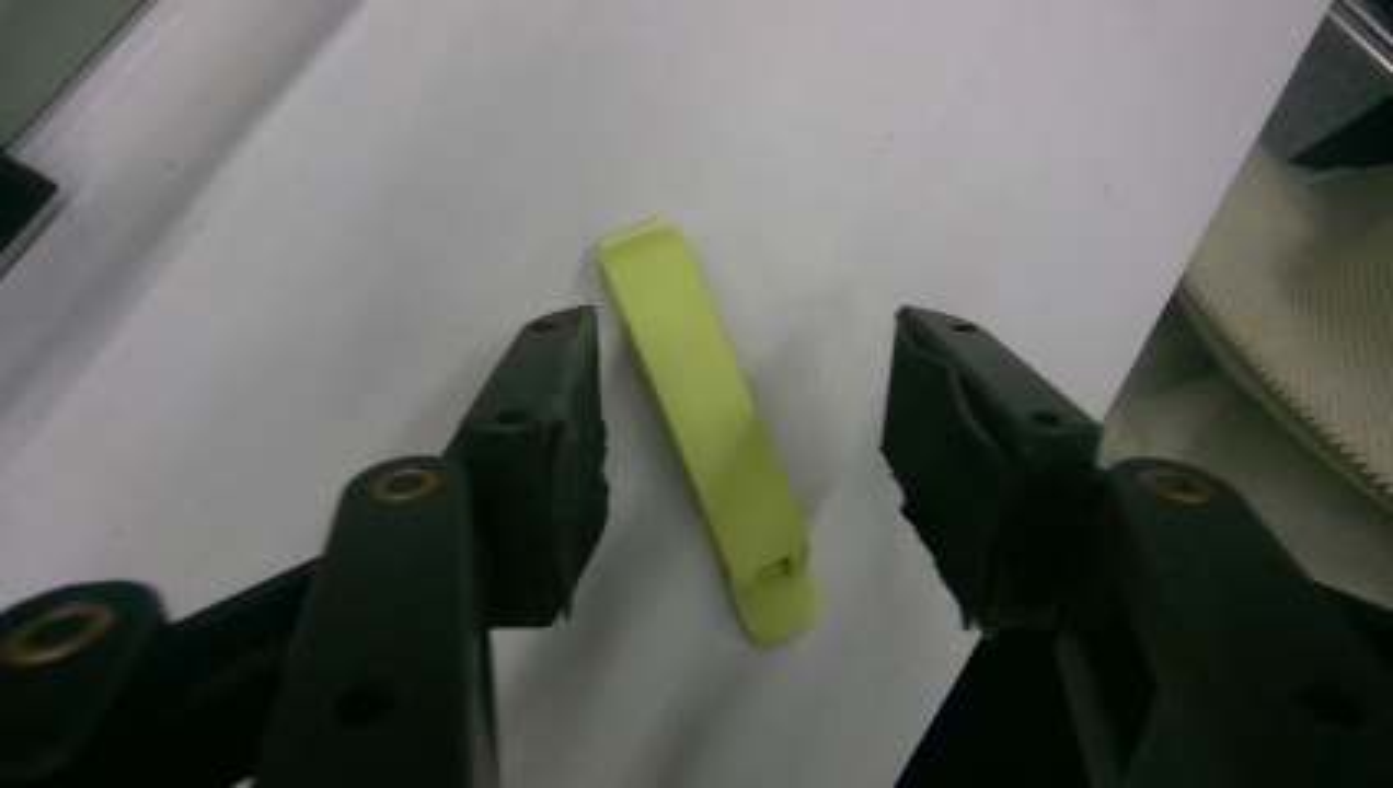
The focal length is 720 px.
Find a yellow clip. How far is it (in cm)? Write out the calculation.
Position in the image: (678, 343)
Edges: (635, 229), (796, 631)
Size in the image = √((796 - 635)² + (631 - 229)²) = 433 px
True size ≈ 6.9 cm
Depth = focal length · true size / size in the image = 720 · 6.9 / 433 = 11.5 cm
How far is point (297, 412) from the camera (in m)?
0.107
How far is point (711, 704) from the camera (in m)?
0.115
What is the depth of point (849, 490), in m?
0.122
